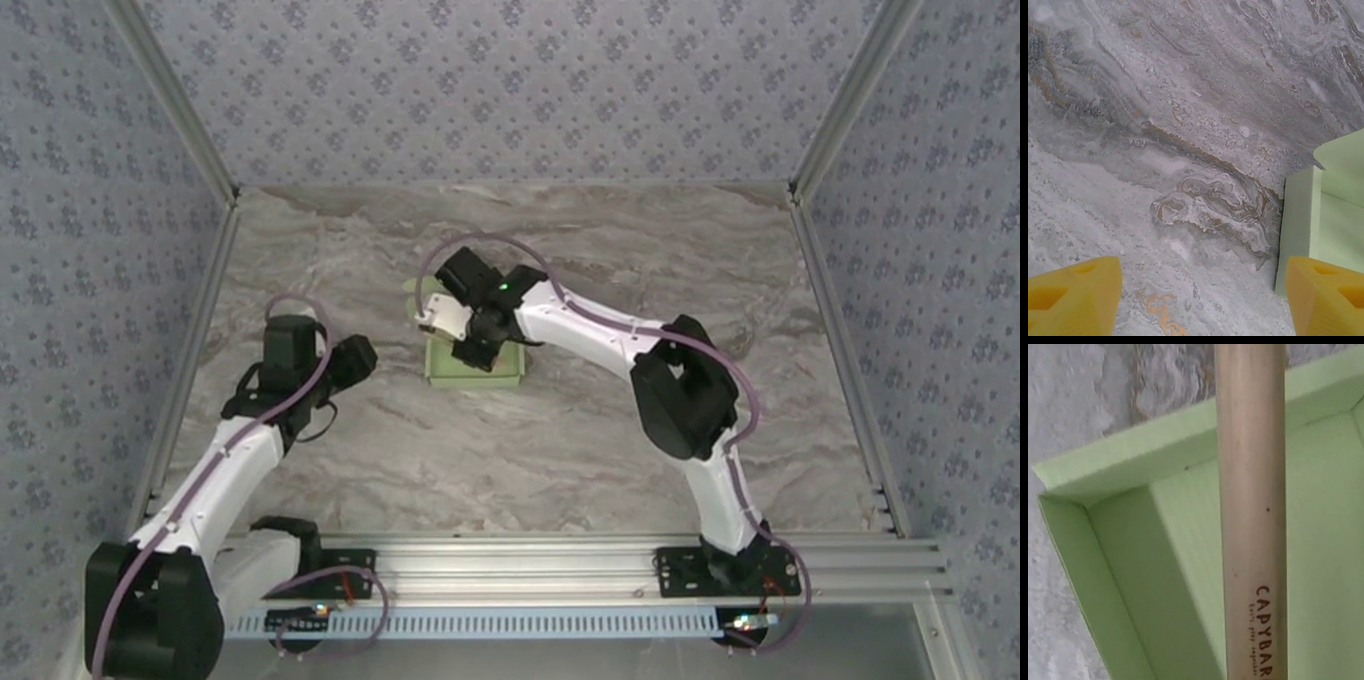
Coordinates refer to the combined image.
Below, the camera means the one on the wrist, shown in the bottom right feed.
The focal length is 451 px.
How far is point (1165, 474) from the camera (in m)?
0.151
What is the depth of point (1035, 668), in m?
0.156
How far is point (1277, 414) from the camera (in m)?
0.069
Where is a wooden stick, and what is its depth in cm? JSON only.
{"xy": [1250, 477], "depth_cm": 7.1}
